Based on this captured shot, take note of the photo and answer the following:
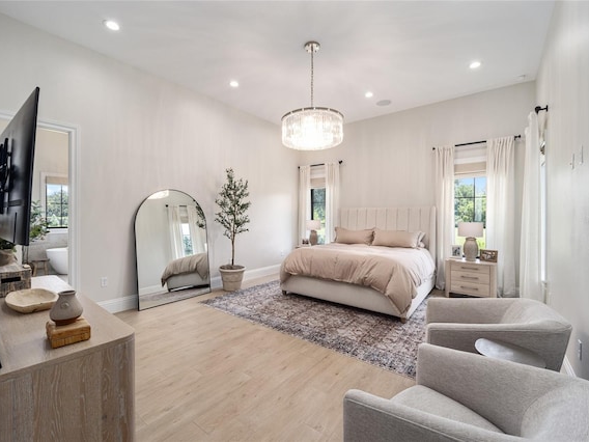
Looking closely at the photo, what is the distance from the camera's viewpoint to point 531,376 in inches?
40.6

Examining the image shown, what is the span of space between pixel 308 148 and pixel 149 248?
253cm

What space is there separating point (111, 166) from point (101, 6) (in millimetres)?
1662

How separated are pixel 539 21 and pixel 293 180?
175 inches

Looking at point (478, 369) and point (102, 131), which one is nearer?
point (478, 369)

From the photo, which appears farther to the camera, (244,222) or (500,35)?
(244,222)

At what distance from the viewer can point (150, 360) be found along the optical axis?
2351 mm

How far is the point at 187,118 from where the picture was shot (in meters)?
4.26

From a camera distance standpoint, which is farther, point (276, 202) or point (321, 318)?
point (276, 202)

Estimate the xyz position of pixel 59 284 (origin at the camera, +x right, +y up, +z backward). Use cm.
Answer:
(-153, -42, -179)

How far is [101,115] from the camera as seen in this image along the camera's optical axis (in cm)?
337

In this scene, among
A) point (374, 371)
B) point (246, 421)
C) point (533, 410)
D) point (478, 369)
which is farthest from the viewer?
point (374, 371)

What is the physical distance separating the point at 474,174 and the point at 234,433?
4753 millimetres

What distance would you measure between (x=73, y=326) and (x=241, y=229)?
12.6 feet

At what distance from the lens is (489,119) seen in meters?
4.36

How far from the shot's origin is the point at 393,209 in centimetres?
517

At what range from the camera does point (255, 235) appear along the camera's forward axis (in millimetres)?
5443

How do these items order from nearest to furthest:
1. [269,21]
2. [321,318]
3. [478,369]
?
[478,369]
[269,21]
[321,318]

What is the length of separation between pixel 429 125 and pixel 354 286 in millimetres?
3244

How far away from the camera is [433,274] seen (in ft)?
15.1

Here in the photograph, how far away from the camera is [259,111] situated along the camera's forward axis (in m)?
5.18

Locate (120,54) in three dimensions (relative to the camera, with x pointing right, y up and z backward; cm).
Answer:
(-212, 203, -337)

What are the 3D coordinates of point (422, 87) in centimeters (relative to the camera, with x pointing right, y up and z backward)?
(191, 199, -420)
